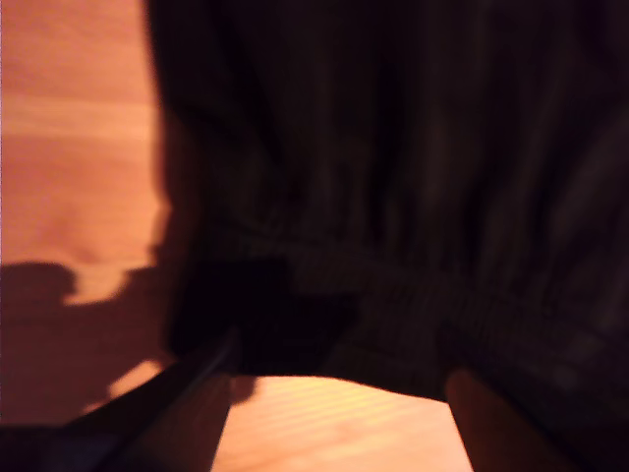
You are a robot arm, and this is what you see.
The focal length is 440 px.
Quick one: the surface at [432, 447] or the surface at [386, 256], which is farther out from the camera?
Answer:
The surface at [432, 447].
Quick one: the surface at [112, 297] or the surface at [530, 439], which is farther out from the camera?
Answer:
The surface at [112, 297].
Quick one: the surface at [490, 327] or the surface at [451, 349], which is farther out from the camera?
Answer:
The surface at [490, 327].
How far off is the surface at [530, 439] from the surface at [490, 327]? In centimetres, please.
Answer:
13.3 cm.
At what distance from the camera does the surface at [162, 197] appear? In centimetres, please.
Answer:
14.7 cm.
